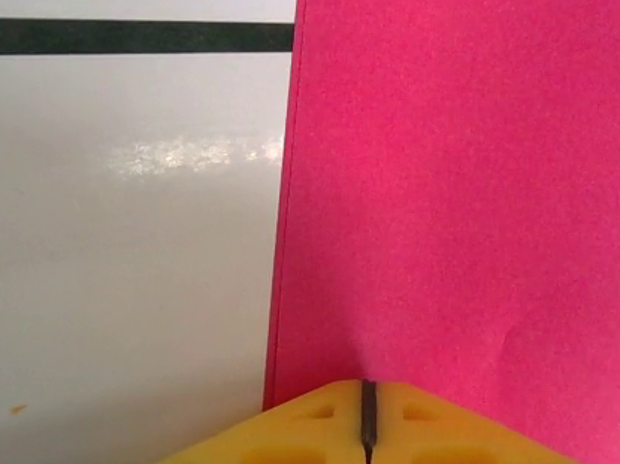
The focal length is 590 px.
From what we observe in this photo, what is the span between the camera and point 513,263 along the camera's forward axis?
0.102 meters

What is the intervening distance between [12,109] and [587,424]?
4.29 inches

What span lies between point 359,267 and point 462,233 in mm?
20

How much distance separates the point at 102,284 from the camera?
0.075m

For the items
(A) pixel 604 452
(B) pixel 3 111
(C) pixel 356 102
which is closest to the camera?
(B) pixel 3 111

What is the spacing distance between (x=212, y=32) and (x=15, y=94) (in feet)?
0.081

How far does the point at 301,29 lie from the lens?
0.272ft

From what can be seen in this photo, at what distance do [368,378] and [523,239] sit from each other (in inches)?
1.43

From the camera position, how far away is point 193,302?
3.20 inches

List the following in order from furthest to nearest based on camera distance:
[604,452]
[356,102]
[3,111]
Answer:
[604,452]
[356,102]
[3,111]

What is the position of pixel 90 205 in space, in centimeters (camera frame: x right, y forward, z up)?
(-2.6, 7.3, 0.3)

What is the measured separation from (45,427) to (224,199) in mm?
35

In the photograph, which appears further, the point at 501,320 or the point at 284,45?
the point at 501,320

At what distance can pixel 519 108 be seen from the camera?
98 mm

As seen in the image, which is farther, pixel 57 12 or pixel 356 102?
pixel 356 102

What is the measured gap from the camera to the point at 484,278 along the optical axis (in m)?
0.101

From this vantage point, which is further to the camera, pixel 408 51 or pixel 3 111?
pixel 408 51

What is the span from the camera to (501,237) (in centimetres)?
10.1

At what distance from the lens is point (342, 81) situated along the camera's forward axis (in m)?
0.087

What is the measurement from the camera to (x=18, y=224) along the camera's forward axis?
0.229 feet

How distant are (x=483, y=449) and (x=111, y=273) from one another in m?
0.050

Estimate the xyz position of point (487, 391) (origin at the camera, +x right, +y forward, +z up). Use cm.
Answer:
(3.2, 10.4, -2.8)

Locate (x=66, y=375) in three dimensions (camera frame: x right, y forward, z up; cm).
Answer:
(-2.9, 7.5, -1.7)
